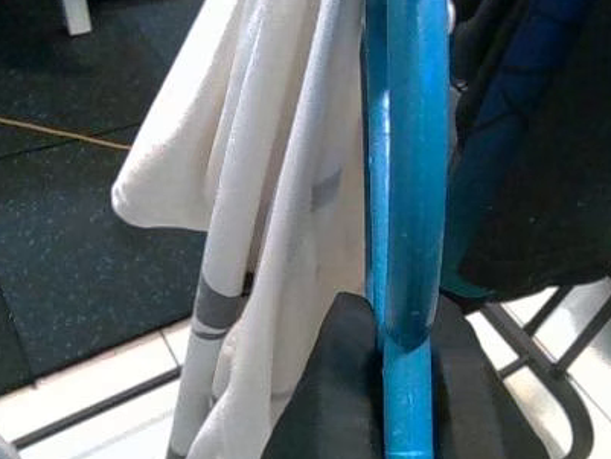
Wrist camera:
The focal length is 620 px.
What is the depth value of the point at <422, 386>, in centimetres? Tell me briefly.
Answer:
Measured from the camera, the point at <422, 386> is 6.7 cm away.
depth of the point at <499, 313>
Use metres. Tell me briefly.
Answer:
Looking through the camera, the point at <499, 313> is about 0.820 m away.
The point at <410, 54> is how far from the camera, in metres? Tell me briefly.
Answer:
The point at <410, 54> sits 0.065 m from the camera.
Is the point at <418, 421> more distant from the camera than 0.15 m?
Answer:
no
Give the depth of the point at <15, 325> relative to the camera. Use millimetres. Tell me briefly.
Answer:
The distance from the camera to the point at <15, 325> is 839 mm.
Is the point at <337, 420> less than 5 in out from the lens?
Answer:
yes
